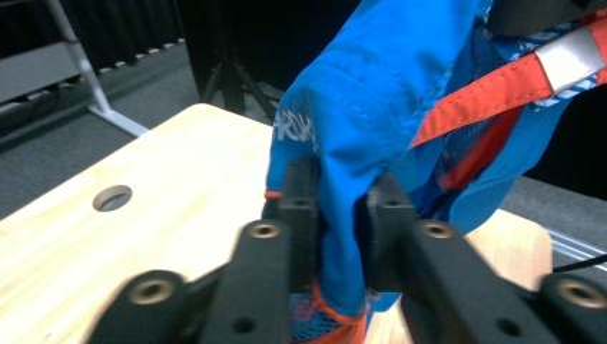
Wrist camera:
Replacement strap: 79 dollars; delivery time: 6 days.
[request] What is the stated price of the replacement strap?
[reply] The replacement strap is priced at 79 dollars.
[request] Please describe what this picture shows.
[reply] A dark robotic gripper holds a blue fabric item with red trim above a light wooden table with a round hole in it.
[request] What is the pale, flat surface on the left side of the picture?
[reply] A wooden tabletop
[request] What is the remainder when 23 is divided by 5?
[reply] The remainder is 3.
[request] Range to the spot at pixel 155,293 in mm? Leave out the unit.
[reply] 60
[request] Quick one: the cloth at pixel 358,144 or the spot at pixel 29,80, which is farther out from the camera?
[reply] spot at pixel 29,80
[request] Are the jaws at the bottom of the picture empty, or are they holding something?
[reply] Holding something
